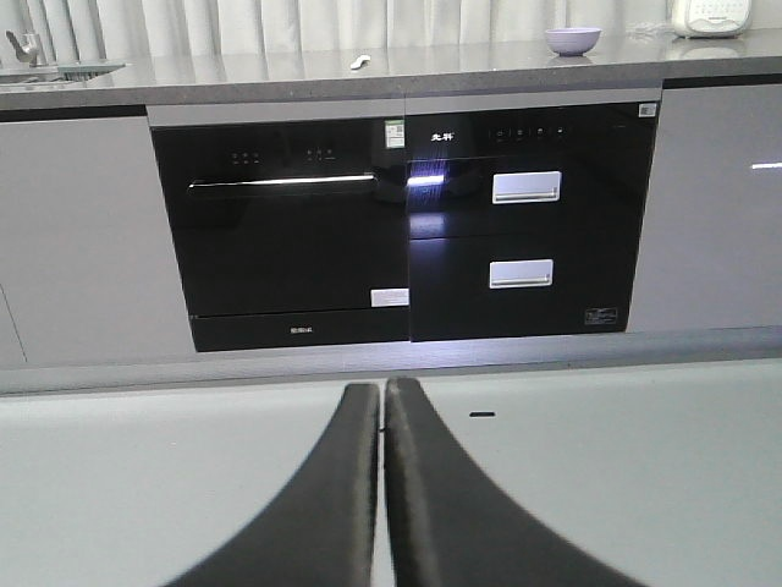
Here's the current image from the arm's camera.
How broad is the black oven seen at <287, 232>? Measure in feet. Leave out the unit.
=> 1.9
